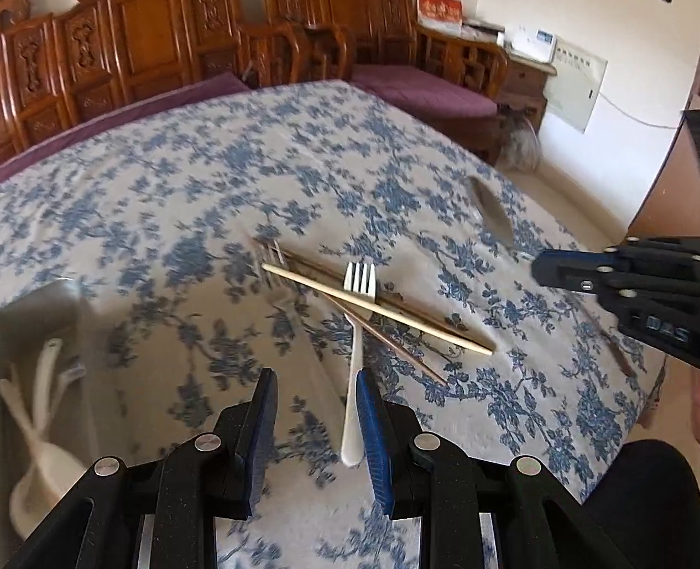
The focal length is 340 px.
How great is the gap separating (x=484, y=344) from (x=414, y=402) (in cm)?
8.0

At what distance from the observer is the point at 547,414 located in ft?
0.71

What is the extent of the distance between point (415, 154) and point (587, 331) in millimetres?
324

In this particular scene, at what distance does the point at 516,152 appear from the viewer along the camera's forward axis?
4.923 ft

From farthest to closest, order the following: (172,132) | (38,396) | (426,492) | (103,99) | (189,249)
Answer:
(103,99), (172,132), (189,249), (38,396), (426,492)

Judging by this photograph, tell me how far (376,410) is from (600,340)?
0.30 m

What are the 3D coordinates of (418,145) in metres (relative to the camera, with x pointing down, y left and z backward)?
(-0.210, -0.107, -0.478)

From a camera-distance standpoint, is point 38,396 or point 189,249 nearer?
point 38,396

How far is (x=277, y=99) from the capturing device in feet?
1.89

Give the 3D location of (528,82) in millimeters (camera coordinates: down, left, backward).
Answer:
(-951, -869, -1239)

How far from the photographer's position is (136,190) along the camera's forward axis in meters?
0.35

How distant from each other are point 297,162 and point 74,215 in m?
0.30

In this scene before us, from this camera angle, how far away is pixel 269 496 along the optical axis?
16.8cm

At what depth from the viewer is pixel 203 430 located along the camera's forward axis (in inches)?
7.44

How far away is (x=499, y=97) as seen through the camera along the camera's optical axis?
113.2 centimetres

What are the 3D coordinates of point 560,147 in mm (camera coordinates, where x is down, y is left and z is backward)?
(-709, -1116, -1426)

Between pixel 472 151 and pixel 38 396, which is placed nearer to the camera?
pixel 38 396

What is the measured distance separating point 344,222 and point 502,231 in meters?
0.17

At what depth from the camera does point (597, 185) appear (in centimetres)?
132.3

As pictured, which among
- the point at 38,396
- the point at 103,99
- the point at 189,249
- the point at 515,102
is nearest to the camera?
the point at 38,396

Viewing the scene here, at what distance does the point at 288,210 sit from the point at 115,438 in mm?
264

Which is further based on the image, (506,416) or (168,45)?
(168,45)

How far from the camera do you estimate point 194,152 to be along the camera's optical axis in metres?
0.42
